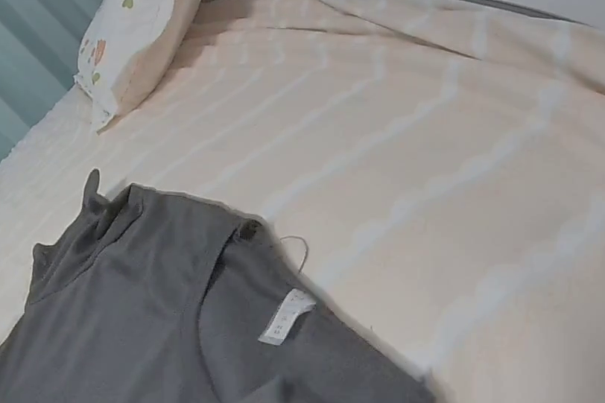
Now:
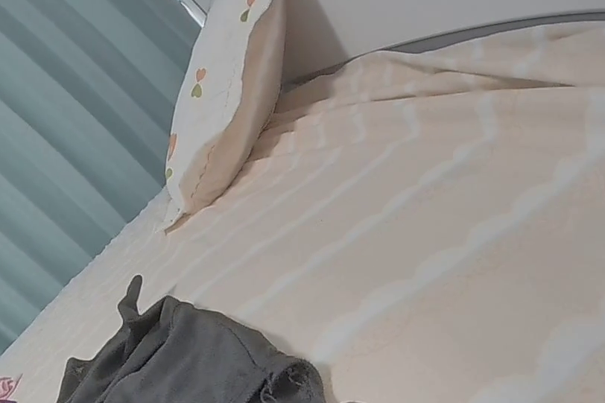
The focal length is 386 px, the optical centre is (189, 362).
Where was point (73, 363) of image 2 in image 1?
[40, 249]
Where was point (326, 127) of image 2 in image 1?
[249, 46]
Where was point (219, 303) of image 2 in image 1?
[178, 187]
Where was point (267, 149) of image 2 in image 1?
[190, 59]
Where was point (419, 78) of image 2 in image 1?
[331, 16]
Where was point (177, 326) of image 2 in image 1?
[150, 204]
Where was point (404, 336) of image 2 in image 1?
[317, 202]
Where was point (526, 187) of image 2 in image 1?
[397, 116]
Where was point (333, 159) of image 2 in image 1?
[256, 77]
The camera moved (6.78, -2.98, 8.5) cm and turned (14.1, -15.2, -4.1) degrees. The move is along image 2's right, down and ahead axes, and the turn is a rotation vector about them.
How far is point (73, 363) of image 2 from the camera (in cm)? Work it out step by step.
In image 1: (40, 249)
Lens distortion: too large to triangulate
Depth by eye ≈ 37.4 cm
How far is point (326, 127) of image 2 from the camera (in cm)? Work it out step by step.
In image 1: (249, 46)
Lens distortion: too large to triangulate
Depth by eye ≈ 37.9 cm
